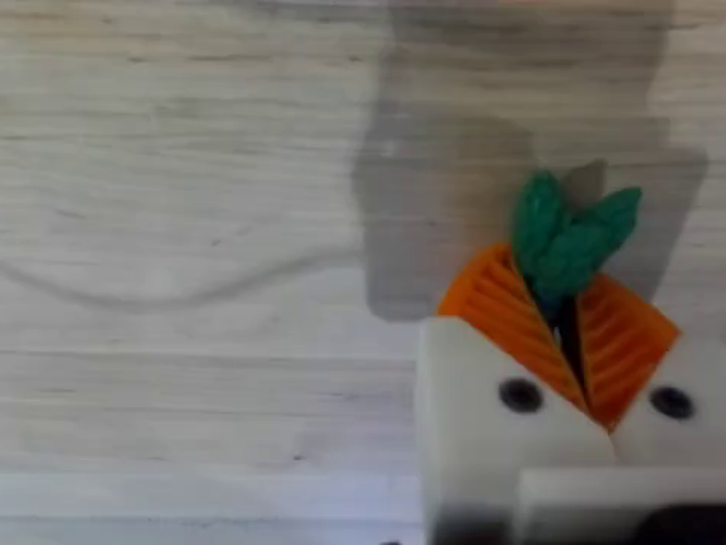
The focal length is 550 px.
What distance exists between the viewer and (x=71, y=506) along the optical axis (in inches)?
10.41

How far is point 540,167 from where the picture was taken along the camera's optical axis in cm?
15.7

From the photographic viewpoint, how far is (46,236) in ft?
0.583

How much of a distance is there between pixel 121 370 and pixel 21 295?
0.138 ft

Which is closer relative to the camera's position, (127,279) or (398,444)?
(127,279)

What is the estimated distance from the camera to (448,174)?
160mm

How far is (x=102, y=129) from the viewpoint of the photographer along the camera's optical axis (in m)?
0.157

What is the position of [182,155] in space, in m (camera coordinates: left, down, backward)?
(0.051, -0.033, -0.160)

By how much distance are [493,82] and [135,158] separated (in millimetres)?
102

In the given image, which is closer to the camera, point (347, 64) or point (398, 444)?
point (347, 64)

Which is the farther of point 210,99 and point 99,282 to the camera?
point 99,282

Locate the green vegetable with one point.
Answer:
(570, 235)

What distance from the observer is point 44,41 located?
0.145 metres

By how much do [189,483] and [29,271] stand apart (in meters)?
0.120

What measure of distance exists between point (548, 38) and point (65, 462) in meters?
0.249

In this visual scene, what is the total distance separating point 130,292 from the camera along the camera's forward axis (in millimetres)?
190

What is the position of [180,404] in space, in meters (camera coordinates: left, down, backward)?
(0.071, 0.052, -0.222)

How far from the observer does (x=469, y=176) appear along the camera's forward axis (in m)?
0.159
